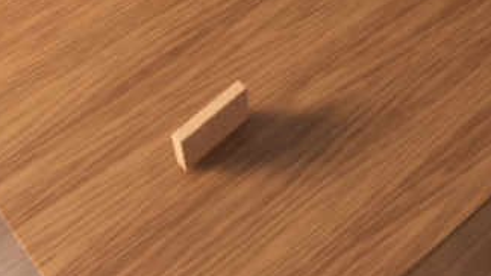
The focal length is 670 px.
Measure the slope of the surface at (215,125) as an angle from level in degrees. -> About 89 deg.
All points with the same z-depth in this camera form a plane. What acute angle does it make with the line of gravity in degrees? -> About 63 deg.
